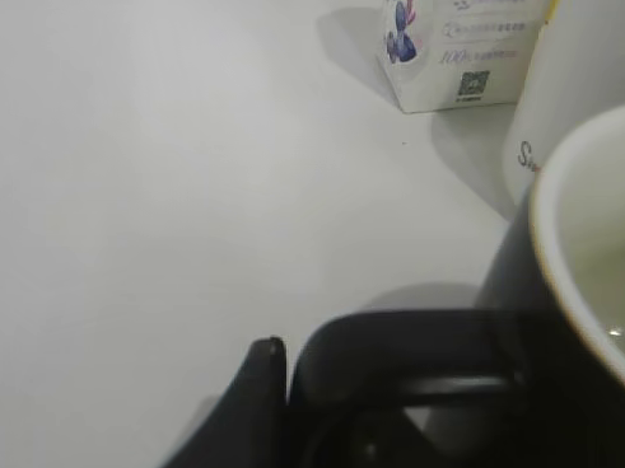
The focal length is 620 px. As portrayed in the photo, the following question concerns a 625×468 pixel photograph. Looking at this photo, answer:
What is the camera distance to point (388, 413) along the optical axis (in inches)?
3.46

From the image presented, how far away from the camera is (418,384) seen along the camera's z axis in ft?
0.274

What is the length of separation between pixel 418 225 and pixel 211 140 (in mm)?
89

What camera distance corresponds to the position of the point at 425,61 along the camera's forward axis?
0.806 ft

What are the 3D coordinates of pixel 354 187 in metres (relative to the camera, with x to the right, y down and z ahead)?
(0.015, -0.017, 0.226)

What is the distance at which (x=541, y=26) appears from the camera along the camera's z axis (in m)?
0.241

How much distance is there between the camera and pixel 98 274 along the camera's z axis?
0.192 m

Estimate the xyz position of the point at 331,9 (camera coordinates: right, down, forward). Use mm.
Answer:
(10, -120, 333)

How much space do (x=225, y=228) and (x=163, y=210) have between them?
0.078 ft

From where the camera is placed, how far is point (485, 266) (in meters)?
0.199

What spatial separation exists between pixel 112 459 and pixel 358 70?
200 mm

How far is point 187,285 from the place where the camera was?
0.190 m

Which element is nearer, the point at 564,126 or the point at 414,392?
the point at 414,392

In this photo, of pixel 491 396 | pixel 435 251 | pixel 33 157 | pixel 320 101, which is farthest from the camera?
pixel 320 101

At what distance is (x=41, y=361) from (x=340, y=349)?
11.3 centimetres

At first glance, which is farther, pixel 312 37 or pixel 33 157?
pixel 312 37

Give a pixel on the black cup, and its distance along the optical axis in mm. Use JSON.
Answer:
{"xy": [596, 359], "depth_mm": 71}

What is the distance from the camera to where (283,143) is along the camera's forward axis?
0.801 ft
